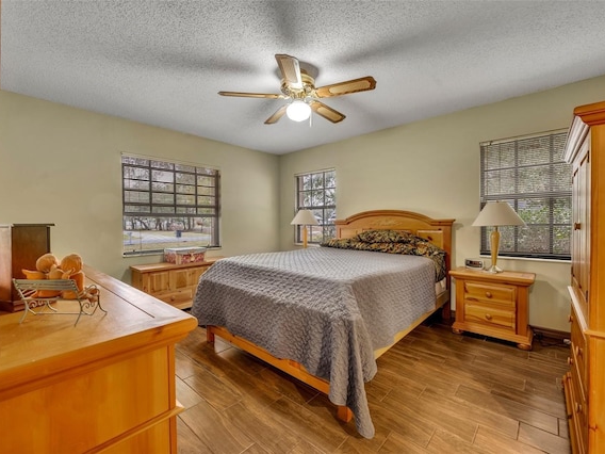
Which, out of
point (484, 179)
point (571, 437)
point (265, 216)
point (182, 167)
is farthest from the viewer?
point (265, 216)

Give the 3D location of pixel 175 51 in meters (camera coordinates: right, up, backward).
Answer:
(-0.95, 1.32, -2.16)

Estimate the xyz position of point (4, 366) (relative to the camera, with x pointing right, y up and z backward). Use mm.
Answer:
(-496, -232, -488)

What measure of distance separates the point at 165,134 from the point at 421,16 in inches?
131

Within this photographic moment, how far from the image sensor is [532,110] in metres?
2.84

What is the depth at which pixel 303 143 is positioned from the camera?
4.63 metres

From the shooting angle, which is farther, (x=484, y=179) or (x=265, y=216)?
(x=265, y=216)

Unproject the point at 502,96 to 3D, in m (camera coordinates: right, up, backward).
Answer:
(2.07, 1.35, -2.91)

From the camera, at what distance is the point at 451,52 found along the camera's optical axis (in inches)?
84.5

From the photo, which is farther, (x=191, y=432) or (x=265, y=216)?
(x=265, y=216)

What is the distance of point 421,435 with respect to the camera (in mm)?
1588

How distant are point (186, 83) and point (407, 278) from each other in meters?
2.65

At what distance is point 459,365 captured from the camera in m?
2.31

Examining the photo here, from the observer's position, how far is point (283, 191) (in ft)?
17.6

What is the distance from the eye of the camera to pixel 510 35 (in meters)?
1.95

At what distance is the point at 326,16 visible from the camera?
1786mm

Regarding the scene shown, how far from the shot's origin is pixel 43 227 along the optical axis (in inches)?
35.2

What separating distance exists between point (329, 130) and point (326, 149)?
2.20 feet

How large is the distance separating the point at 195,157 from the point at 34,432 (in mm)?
4045

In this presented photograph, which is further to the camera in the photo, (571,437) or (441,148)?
(441,148)

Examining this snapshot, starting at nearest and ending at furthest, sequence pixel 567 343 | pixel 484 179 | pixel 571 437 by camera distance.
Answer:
pixel 571 437
pixel 567 343
pixel 484 179

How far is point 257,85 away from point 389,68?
1181 mm

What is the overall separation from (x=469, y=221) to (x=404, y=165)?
1084 millimetres
